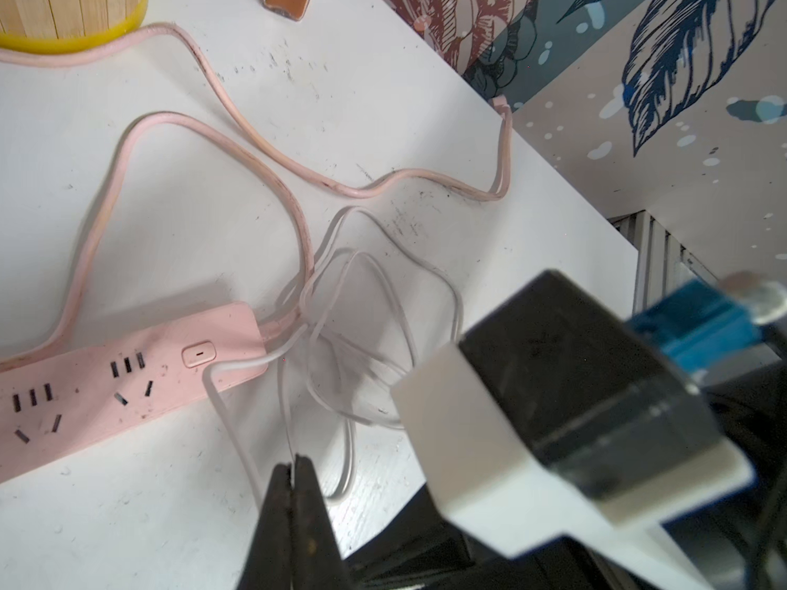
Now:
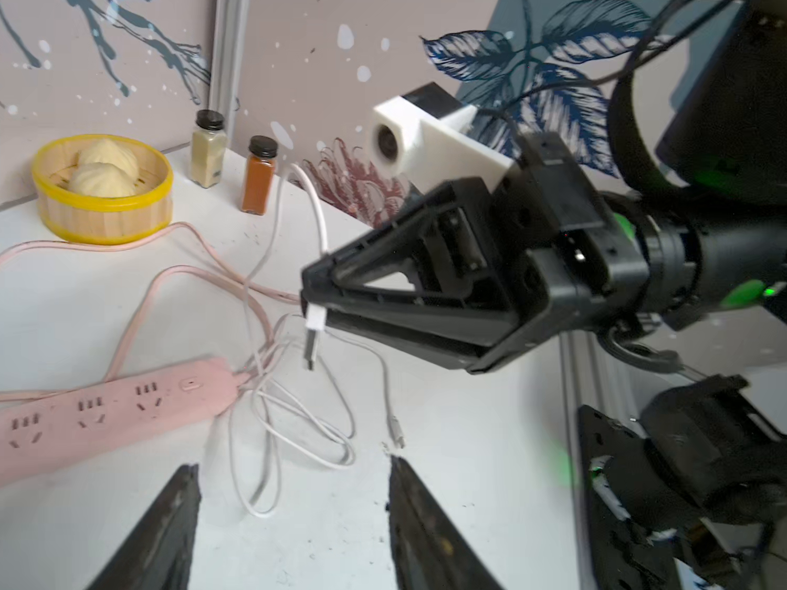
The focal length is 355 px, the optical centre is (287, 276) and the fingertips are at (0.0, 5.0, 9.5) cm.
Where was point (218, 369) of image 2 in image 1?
[239, 324]
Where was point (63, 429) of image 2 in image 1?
out of view
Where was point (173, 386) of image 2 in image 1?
[172, 359]
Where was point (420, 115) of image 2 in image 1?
out of view
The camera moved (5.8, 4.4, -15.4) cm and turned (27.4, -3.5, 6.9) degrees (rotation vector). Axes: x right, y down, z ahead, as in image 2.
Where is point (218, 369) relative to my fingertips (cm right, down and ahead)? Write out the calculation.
In image 1: (239, 324)
Lens distortion: small
With the camera's turn undone = (239, 324) rotated by (-27.4, 3.5, -6.9) degrees = (273, 530)
Shift in y = 530 - 369 = 161 px
Pixels from centre = 530 - 276 = 254 px
Depth = (focal length * move down - pixels from centre * move ahead) / shift = (355 * 4.4 - 254 * (-15.4)) / 161 = (1562 - (-3911.6)) / 161 = 5473.6 / 161 = 34.0 cm
Right of the camera: about -6.7 cm
Down from the camera: about 8.3 cm
Offset = (right, down, depth) - fingertips = (-6.7, 8.3, 34.0) - (0.0, 5.0, 9.5) = (-6.7, 3.3, 24.5) cm
Would closing now pinch that exact spot? no
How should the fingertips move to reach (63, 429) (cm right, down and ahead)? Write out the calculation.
In image 1: out of view, so can't triangulate
Depth: about 26.4 cm
Right of the camera: about -16.7 cm
Down from the camera: about 10.6 cm
Offset = (right, down, depth) - fingertips = (-16.7, 10.6, 26.4) - (0.0, 5.0, 9.5) = (-16.7, 5.6, 16.9) cm
Would closing now pinch that exact spot? no
